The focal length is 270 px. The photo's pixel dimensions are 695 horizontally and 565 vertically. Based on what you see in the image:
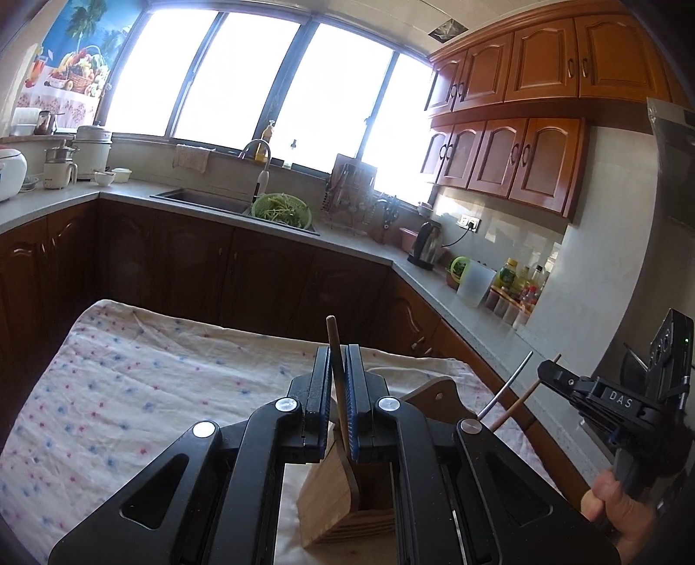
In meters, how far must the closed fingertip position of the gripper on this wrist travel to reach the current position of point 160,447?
0.239

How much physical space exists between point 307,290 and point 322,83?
1414 mm

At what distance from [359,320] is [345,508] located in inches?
46.86

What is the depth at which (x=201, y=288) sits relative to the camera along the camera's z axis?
1.087m

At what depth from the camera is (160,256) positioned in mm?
987

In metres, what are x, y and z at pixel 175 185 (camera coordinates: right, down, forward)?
(-0.954, -0.599, 1.332)

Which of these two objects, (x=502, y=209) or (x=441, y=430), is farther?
(x=502, y=209)

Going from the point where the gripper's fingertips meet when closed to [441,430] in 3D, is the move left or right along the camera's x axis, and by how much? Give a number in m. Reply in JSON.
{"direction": "right", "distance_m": 0.033}

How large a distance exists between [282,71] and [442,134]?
3.737ft

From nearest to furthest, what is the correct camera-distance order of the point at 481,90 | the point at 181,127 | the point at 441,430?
1. the point at 441,430
2. the point at 481,90
3. the point at 181,127

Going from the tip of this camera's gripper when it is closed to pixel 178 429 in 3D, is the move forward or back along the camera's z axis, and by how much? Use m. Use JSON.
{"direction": "forward", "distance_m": 0.102}

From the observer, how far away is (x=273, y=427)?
0.217 ft

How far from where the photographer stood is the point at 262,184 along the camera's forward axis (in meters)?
1.351

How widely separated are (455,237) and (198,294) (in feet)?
4.997

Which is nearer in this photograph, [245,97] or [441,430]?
[441,430]

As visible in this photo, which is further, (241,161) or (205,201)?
(241,161)

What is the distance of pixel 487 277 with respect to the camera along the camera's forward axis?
918 millimetres

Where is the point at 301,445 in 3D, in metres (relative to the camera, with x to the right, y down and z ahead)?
(-0.009, 0.044, 0.065)

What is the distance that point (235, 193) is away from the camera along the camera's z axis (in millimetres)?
1439

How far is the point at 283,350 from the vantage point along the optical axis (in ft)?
1.369

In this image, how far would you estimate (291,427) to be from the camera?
72 millimetres

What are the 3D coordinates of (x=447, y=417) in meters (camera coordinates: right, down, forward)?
(0.093, 0.109, 0.188)

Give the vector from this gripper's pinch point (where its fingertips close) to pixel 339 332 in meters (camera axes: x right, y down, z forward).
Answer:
(0.026, 0.196, 1.179)

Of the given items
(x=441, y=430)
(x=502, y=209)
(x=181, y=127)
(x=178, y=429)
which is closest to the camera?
(x=441, y=430)

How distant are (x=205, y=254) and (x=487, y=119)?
151.5 cm

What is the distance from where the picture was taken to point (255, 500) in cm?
4.1

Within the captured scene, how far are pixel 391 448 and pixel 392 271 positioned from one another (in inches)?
45.47
